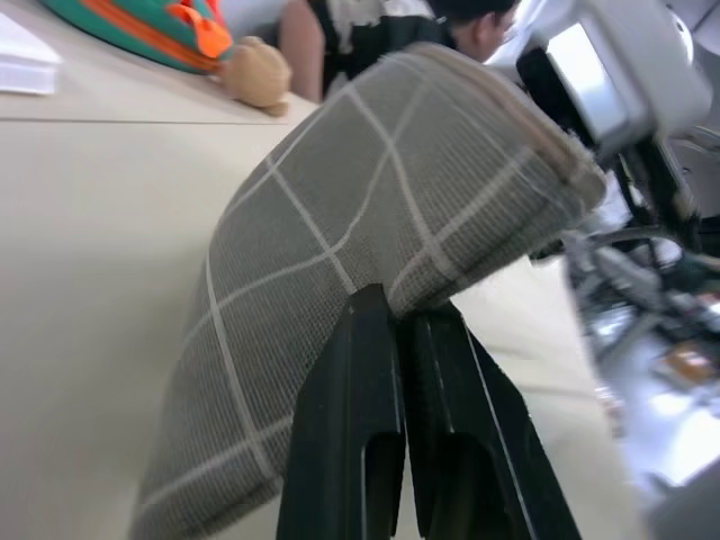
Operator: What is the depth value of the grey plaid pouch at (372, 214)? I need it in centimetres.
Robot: 10.6
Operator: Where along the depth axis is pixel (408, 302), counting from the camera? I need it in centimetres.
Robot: 7.7
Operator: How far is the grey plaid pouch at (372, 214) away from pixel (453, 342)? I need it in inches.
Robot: 1.8
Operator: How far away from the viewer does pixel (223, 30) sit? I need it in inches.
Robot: 19.0
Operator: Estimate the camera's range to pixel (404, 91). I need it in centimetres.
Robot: 11.8
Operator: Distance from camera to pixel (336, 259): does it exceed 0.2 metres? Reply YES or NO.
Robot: NO
